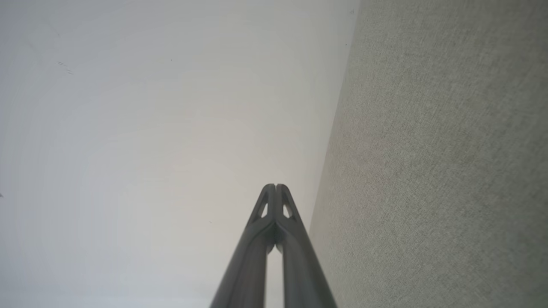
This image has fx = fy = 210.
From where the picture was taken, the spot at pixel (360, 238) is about 26.5 centimetres away.
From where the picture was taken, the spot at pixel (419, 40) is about 17.1 centimetres away.
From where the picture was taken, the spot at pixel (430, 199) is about 15.7 centimetres away.
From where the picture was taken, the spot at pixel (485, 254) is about 11.7 centimetres away.
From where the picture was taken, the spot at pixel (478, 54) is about 12.1 centimetres away.
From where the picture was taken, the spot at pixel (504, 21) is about 10.5 centimetres away.
